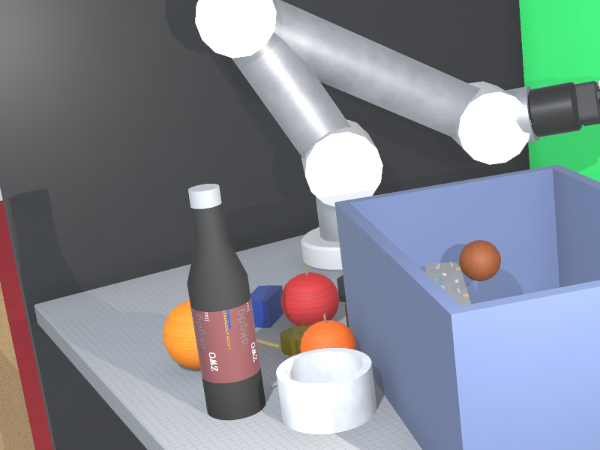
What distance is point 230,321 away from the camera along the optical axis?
1014mm

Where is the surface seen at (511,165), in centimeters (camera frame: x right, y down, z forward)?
(36.5, -10.3, 180.8)

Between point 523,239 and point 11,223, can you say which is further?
point 11,223

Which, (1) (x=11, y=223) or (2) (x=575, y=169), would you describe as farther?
(2) (x=575, y=169)

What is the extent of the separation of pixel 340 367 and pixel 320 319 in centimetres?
17.7

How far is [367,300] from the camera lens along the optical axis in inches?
41.66

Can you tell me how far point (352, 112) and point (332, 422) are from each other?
75.7 centimetres

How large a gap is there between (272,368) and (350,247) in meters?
0.17

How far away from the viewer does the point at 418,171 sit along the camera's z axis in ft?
5.65

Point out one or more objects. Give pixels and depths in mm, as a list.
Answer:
- bottle [222, 314]: 1010 mm

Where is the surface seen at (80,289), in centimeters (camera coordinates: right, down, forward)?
(-31.3, 9.2, 149.9)

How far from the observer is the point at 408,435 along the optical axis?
3.164ft

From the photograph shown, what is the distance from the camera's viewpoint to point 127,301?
1437 mm

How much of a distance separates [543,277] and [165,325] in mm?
430

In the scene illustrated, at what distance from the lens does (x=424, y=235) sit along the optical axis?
1.15 metres

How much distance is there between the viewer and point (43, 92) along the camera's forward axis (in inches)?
56.03

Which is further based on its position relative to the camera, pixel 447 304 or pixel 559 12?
pixel 559 12

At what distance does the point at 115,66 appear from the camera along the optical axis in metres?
1.46
